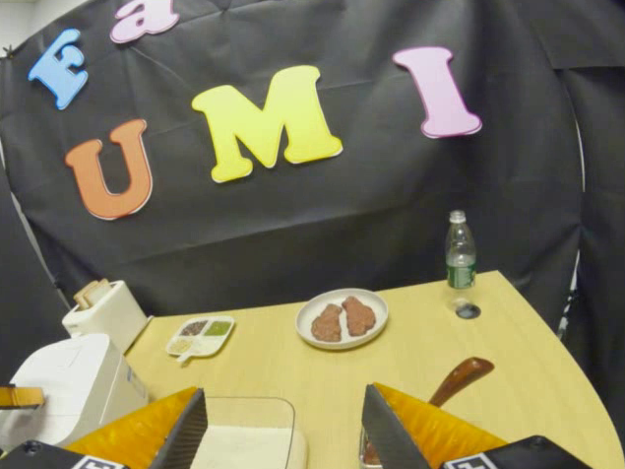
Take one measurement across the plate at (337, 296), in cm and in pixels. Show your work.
Real size ≈ 20.3 cm
Edge pixels: (296, 319), (387, 319)
Apparent size = 387 - 296 = 91 px
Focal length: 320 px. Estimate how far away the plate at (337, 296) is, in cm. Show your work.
Depth = focal length · real size / apparent size = 320 · 20.3 / 91 = 71.4 cm
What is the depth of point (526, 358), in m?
0.397
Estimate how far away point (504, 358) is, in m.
0.422
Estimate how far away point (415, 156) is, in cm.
71.7
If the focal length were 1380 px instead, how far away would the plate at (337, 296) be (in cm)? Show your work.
Depth = focal length · real size / apparent size = 1380 · 20.3 / 91 = 307.8 cm
